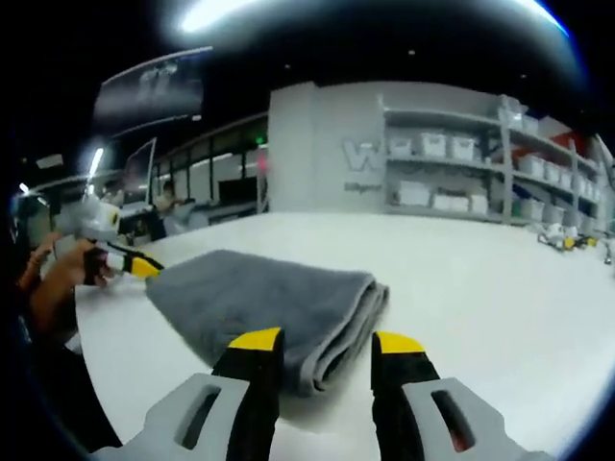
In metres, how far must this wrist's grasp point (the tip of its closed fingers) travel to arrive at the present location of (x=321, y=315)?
0.038

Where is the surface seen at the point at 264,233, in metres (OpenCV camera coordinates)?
(-0.184, -0.019, 0.650)

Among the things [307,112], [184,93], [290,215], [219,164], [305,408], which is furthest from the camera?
[219,164]

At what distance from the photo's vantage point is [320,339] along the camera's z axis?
4.92 inches

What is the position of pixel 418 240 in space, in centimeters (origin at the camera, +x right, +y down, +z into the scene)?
(27.3, 0.3, 52.7)

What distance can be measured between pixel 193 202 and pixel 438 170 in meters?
3.381

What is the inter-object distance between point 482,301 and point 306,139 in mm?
2847

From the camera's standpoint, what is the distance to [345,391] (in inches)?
4.59

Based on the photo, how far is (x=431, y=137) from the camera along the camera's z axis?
167.4cm

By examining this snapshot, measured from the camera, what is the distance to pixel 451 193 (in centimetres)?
228.3

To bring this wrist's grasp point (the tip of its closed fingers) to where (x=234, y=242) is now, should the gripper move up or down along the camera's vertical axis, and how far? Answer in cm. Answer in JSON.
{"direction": "up", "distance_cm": 4.7}

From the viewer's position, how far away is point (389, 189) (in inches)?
100.24

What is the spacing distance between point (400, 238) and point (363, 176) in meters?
2.286

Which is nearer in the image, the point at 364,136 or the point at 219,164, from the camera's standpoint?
the point at 364,136

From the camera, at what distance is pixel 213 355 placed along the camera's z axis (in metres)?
0.134

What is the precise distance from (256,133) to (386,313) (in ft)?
13.640

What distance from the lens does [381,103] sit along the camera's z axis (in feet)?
5.786

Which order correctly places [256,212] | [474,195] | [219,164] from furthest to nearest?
[219,164], [256,212], [474,195]

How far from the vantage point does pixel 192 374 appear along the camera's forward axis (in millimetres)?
116

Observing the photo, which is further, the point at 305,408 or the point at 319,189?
the point at 319,189

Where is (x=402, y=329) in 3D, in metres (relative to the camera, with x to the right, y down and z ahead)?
(0.083, 0.092, 0.182)

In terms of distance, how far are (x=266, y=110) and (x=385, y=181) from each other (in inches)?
110.47

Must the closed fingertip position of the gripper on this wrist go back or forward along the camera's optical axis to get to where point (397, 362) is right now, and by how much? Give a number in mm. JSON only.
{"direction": "back", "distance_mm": 57}

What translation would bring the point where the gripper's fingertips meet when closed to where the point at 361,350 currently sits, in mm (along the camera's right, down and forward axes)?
(25, 43, 32)

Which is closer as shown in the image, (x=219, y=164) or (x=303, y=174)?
(x=303, y=174)

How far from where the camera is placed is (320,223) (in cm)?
82.5

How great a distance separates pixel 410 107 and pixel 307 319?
3.073 metres
